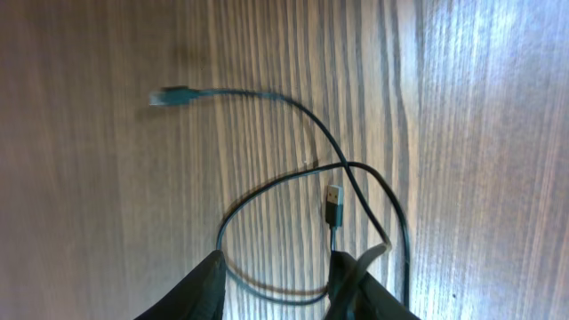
Ignoring sideways offset, the small plug seen at (174, 96) is ahead of the fingertips along the gripper's axis by 13.4 centimeters.
To line the gripper up with the small plug seen at (174, 96), it should move 7.7 centimeters left and 2.6 centimeters up.
